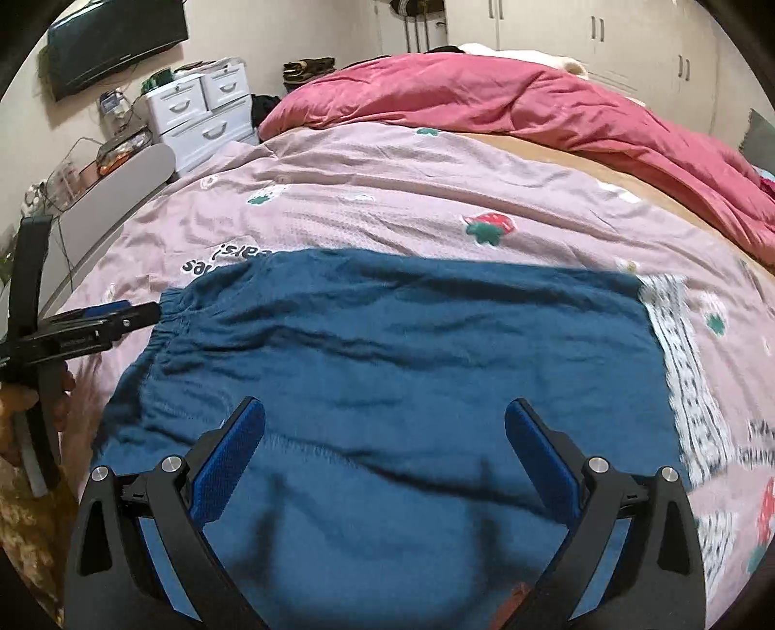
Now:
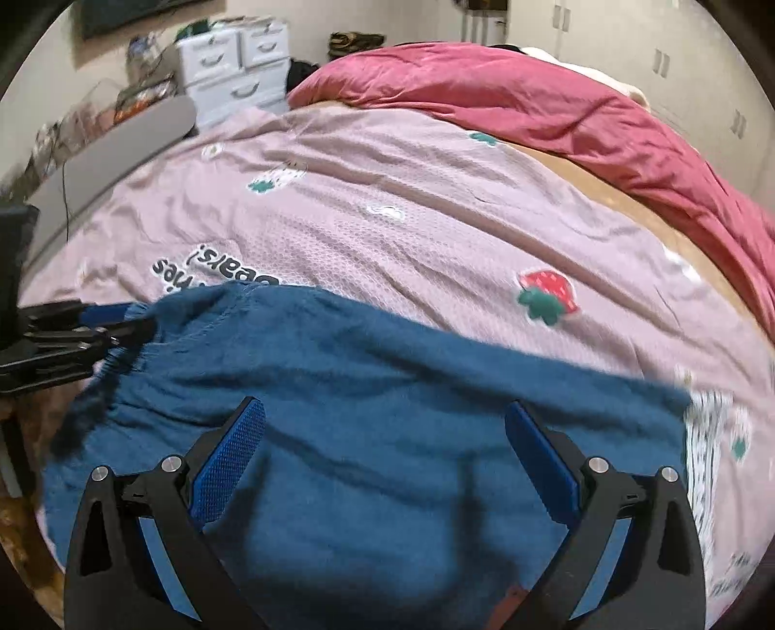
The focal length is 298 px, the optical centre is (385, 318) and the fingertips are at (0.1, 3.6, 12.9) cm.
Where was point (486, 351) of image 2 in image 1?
[444, 261]
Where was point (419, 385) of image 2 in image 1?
[400, 287]
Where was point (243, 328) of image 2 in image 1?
[270, 281]
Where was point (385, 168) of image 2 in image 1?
[354, 169]
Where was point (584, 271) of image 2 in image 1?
[521, 208]
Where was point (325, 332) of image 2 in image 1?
[330, 269]
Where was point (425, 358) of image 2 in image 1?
[400, 269]
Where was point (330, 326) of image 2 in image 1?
[332, 265]
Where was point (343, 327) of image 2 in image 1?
[341, 262]
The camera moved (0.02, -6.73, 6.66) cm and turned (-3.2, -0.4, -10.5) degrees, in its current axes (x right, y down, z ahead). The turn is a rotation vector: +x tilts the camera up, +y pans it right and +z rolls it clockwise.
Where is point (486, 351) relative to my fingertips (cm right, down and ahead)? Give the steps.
Same point in image 1: (444, 261)
Lens distortion: small
With the camera's turn undone = (444, 261) rotated by (3.2, 0.4, 10.5) degrees = (458, 256)
Disparity in y = 256 - 351 = -95 px
Pixels from centre = 256 - 318 = -62 px
Depth = (focal length * move down - pixels from centre * move ahead) / disparity = (298 * (-6.73) - (-62) * 6.66) / (-95) = (-2005.54 - (-412.92)) / (-95) = -1592.62 / (-95) = 16.8 cm
Right of the camera: about 6.0 cm
Down from the camera: about 1.9 cm
From the fingertips = (right, down, depth) - fingertips = (6.0, 1.9, 16.8) - (0.1, 3.6, 12.9) = (5.9, -1.7, 3.9) cm
Would closing now pinch that exact spot? no
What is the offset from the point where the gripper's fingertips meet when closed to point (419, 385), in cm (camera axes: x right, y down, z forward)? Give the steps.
Same point in image 1: (400, 287)
Lens distortion: small
With the camera's turn undone = (400, 287) rotated by (3.2, 0.4, 10.5) degrees = (409, 274)
Disparity in y = 274 - 385 = -111 px
Pixels from centre = 274 - 318 = -44 px
Depth = (focal length * move down - pixels from centre * move ahead) / disparity = (298 * (-6.73) - (-44) * 6.66) / (-111) = (-2005.54 - (-293.04)) / (-111) = -1712.5 / (-111) = 15.4 cm
Right of the camera = (x - centre x) * depth / focal length = (419 - 385) * 15.4 / 298 = 1.8 cm
Down from the camera = (y - centre y) * depth / focal length = (385 - 318) * 15.4 / 298 = 3.5 cm
From the fingertips = (right, down, depth) - fingertips = (1.8, 3.5, 15.4) - (0.1, 3.6, 12.9) = (1.7, -0.1, 2.5) cm
Would closing now pinch that exact spot? no
